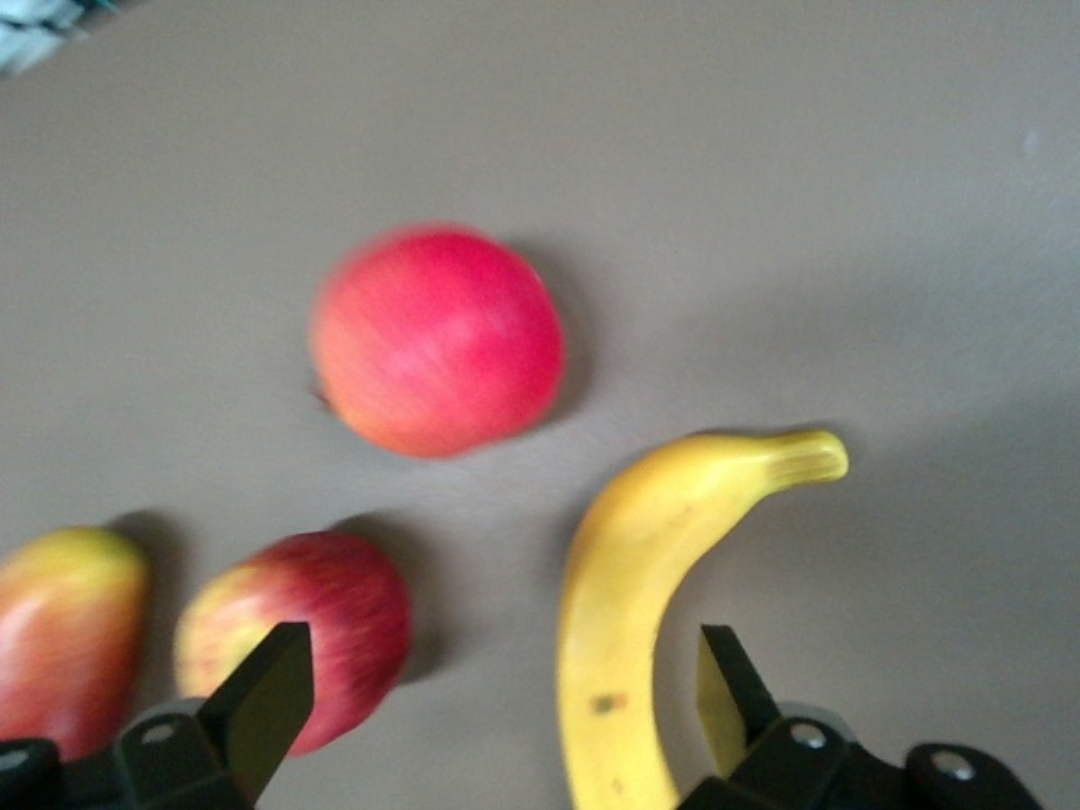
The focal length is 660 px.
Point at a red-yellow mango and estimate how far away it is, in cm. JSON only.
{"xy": [59, 633], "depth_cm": 24.4}
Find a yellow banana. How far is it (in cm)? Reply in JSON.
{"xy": [633, 642], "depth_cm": 20.7}
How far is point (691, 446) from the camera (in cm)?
21.3
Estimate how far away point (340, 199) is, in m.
0.263
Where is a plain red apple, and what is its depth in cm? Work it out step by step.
Position in the image: (441, 338)
Opposite edges: (318, 379), (552, 301)
Size in the image = √((552 − 318)² + (379 − 301)²) = 247 px
Real size ≈ 7.1 cm
Distance = focal length × real size / size in the image = 660 × 7.1 / 247 = 19.0 cm
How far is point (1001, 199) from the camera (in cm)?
21.1
